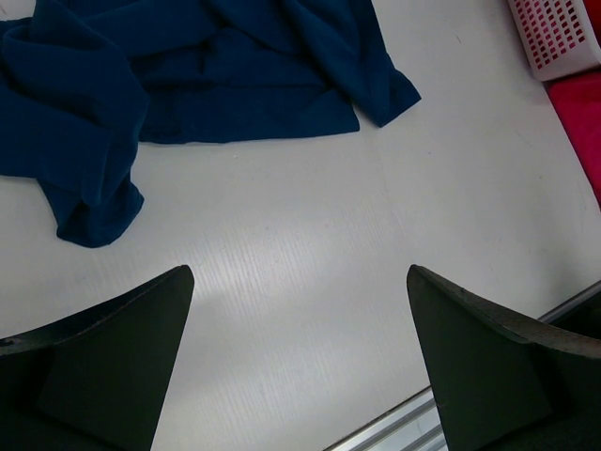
Give the depth of the blue cloth @ <105, 75> relative to the camera. Answer: 25.4 centimeters
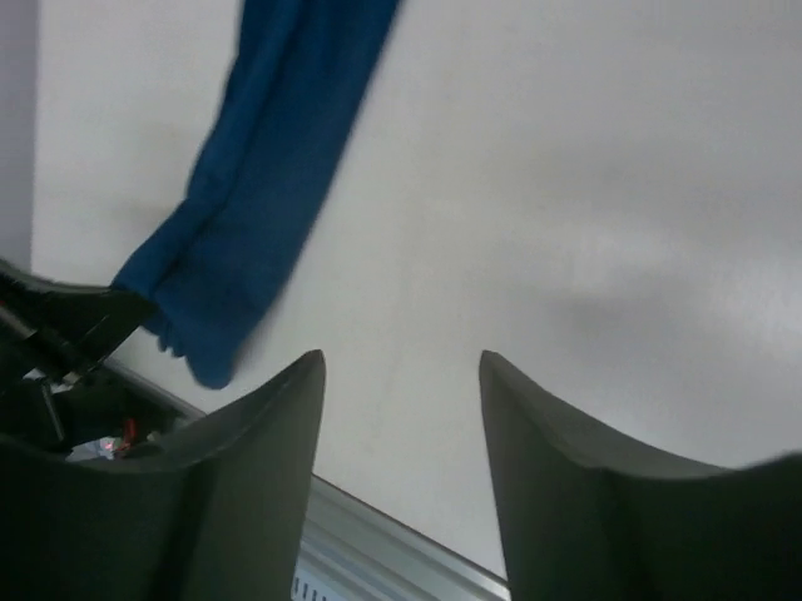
Give the depth of the navy cloth @ <216, 266> relative to the camera. Answer: 46.1 centimeters
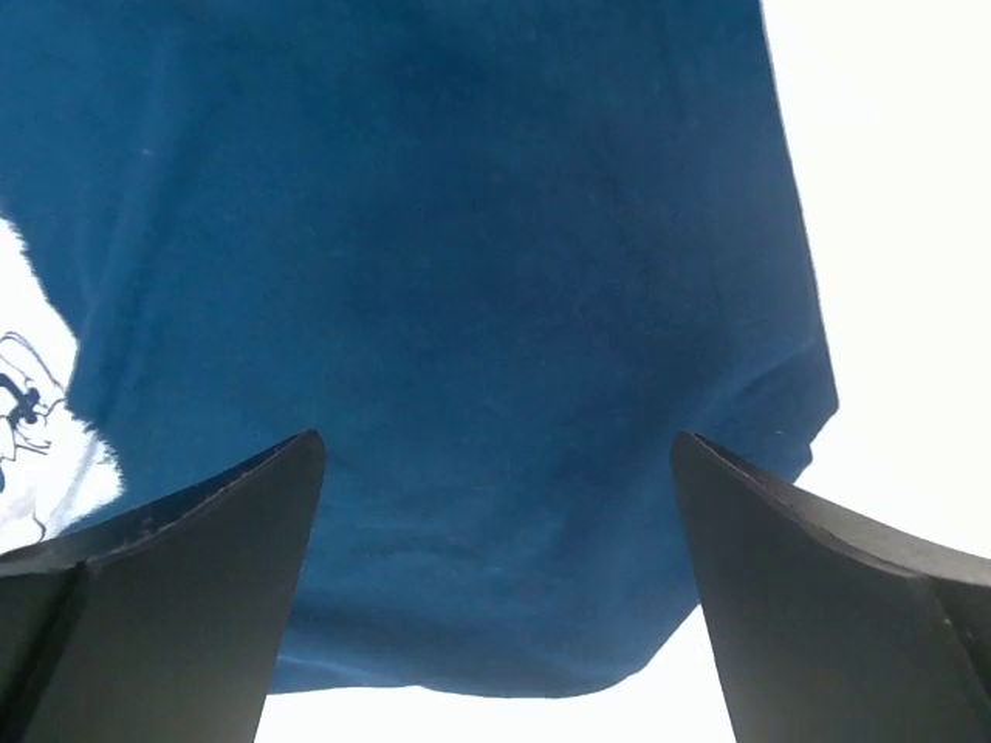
Give the depth of the blue cloth @ <483, 240> relative to the camera. Answer: 19.9 centimeters
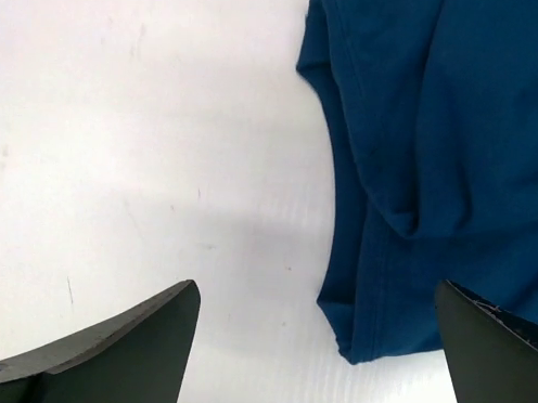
Give the depth of the navy cloth @ <495, 102> relative to the camera. Answer: 21.2 centimeters
